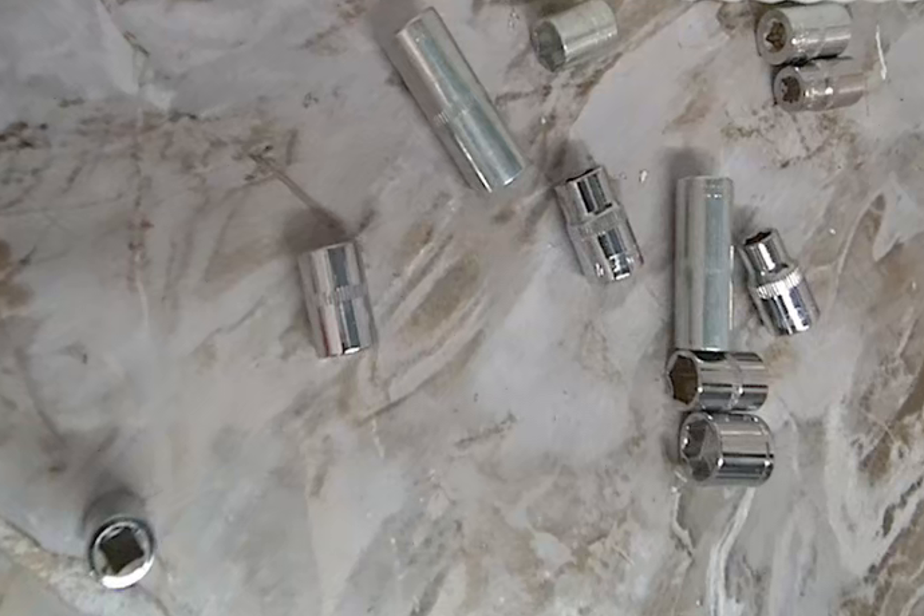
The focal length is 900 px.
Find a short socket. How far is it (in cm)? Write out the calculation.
Position in the image: (591, 210)
Opposite edges: (579, 174), (617, 280)
Apparent span = √((617 − 579)² + (280 − 174)²) = 113 px
Physical span ≈ 2.9 cm
Depth = focal length × physical span / apparent span = 900 × 2.9 / 113 = 23.1 cm
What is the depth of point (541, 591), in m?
0.245
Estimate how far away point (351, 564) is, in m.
0.226
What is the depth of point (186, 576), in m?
0.210
